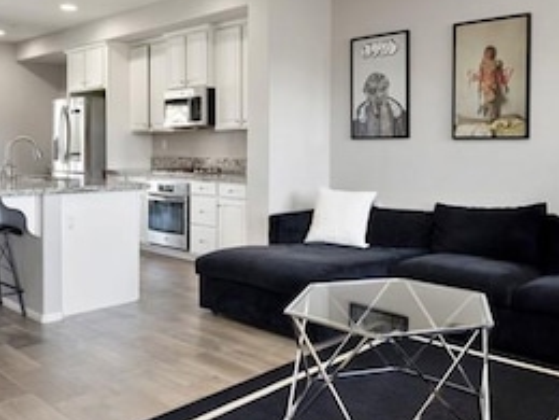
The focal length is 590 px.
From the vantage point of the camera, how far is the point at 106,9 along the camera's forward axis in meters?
6.82

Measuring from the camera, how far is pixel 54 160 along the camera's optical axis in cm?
884

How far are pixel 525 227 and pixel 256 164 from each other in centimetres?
241

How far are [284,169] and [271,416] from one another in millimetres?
2852

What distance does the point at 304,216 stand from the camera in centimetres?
506

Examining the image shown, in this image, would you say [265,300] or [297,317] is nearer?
[297,317]

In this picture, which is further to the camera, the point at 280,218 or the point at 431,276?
the point at 280,218

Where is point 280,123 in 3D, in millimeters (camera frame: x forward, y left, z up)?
(5282, -23, 800)

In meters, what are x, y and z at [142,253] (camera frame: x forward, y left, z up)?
(7.00, 1.55, -0.46)

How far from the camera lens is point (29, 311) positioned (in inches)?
176

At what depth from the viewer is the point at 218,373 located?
133 inches

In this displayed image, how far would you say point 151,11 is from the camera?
6532 millimetres

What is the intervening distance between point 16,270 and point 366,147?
3.10m

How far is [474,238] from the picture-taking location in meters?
4.24

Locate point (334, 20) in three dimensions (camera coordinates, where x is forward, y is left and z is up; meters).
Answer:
(5.66, -0.56, 1.91)

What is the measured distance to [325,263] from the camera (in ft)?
13.3

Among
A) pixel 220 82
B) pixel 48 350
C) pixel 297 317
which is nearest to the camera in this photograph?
pixel 297 317

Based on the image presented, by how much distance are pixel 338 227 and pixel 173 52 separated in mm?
3255

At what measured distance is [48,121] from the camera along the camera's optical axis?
970 centimetres

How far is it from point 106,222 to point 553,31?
3.69 metres

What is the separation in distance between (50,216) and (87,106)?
4151 millimetres

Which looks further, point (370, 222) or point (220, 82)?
point (220, 82)

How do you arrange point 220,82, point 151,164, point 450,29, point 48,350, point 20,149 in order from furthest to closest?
point 20,149 > point 151,164 > point 220,82 > point 450,29 > point 48,350
